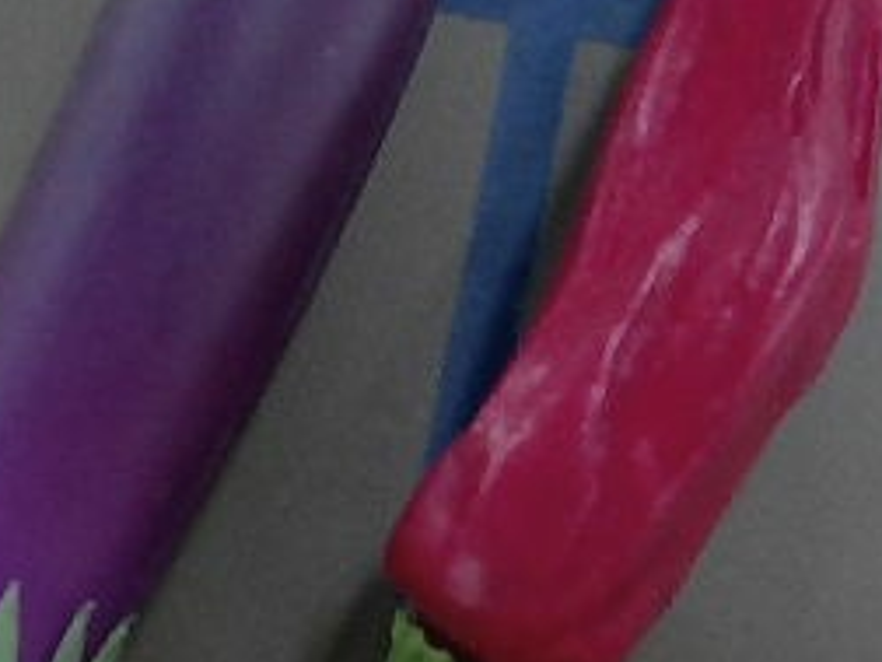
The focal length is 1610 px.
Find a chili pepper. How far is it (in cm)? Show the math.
Location: (558, 523)
Opposite edges: (594, 186), (849, 316)
Span in pixels = √((849 - 594)² + (316 - 186)²) = 286 px
Actual span ≈ 3.7 cm
Distance from the camera = focal length · actual span / span in pixels = 1610 · 3.7 / 286 = 20.8 cm
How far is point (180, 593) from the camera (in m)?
0.22
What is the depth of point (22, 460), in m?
0.19
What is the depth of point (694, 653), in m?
0.23
